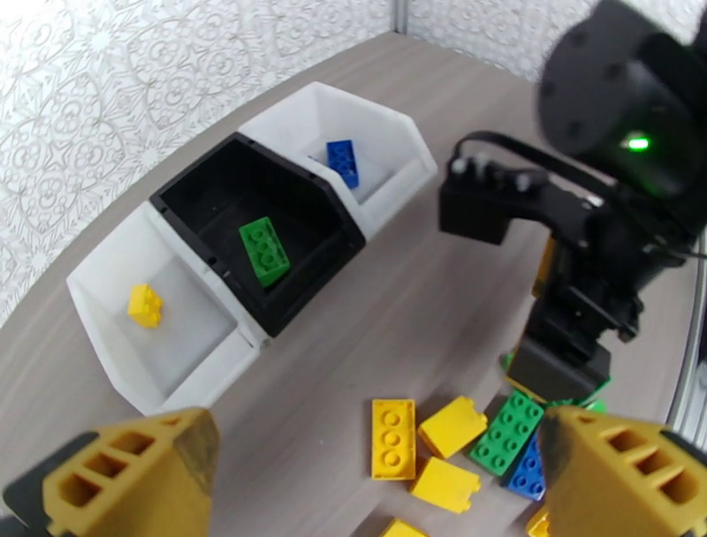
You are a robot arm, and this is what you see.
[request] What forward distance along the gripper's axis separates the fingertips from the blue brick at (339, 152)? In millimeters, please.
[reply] 361 millimeters.
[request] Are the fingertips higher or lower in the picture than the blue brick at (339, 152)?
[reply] In the picture, the fingertips appear lower than the blue brick at (339, 152).
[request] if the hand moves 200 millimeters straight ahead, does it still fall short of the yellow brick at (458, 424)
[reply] No
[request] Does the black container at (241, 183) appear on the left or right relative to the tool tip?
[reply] Easy: left.
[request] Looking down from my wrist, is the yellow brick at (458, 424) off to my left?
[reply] No
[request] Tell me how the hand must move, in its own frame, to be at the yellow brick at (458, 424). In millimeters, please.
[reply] The gripper should go 61 millimeters to the right, 130 millimeters down and 98 millimeters forward.
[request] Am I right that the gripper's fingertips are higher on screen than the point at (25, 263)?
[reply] No.
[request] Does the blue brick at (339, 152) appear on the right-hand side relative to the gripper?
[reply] No
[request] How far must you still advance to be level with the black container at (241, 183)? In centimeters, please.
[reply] Close to 33 centimeters.
